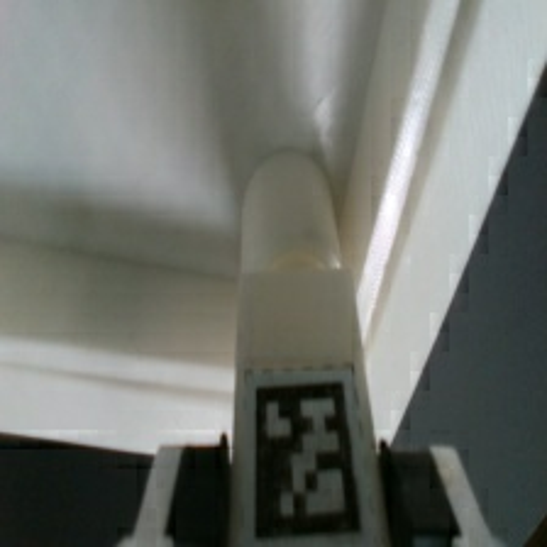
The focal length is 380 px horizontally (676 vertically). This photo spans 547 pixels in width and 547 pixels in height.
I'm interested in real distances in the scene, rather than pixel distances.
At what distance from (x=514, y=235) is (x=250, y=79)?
0.364 ft

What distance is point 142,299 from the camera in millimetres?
136

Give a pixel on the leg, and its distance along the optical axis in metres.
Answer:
(299, 343), 0.082 metres

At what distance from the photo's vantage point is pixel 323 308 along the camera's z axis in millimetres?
86

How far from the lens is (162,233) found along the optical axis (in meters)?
0.14

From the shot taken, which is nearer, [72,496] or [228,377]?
[228,377]

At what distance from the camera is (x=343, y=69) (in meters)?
0.12

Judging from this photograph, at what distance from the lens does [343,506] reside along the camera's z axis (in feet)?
0.22

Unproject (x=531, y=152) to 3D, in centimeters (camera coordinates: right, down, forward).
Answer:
(9.2, -2.4, 14.1)

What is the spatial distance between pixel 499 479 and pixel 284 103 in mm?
184

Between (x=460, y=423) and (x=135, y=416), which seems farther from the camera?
(x=460, y=423)

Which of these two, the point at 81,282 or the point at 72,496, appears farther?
the point at 72,496

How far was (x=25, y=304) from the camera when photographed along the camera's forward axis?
0.406 feet

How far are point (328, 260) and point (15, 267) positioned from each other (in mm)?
104

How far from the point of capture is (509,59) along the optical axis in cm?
9.5

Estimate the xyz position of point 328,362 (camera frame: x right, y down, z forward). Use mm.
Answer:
(11, 11, 80)

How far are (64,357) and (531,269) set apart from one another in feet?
0.59

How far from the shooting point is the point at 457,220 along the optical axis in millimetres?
112
